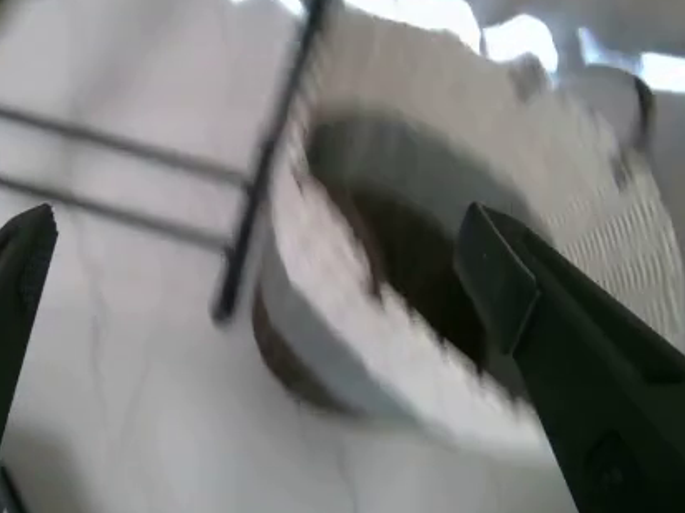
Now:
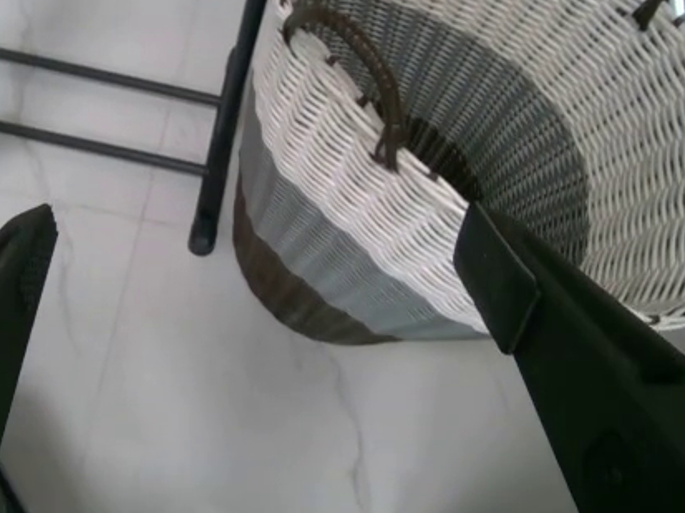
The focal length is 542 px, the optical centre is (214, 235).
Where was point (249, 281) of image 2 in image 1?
[264, 355]
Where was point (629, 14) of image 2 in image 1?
[607, 161]
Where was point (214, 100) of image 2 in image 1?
[239, 181]
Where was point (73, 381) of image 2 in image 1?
[98, 434]
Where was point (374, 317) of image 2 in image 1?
[369, 407]
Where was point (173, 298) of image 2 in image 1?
[193, 363]
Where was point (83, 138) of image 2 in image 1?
[123, 209]
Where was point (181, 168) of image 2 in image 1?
[206, 239]
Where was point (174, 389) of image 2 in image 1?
[188, 449]
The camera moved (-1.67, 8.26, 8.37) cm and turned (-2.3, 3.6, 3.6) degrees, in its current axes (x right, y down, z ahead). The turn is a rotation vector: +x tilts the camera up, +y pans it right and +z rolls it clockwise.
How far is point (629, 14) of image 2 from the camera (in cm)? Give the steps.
Same point in image 1: (607, 161)
Lens distortion: too large to triangulate
Estimated depth ≈ 49.8 cm
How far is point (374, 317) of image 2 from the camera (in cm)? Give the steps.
Same point in image 1: (369, 407)
Lens distortion: small
Without the rotation = (369, 407) rotated by (2.3, -3.6, -3.6) degrees = (341, 372)
Disparity in y = 372 - 317 = 55 px
Pixels from centre = 372 - 235 = 137 px
Depth = (focal length · move down - pixels from centre · move ahead) / disparity = (542 · 8.26 - 137 · 8.37) / 55 = (4476.92 - 1146.69) / 55 = 3330.23 / 55 = 60.5 cm
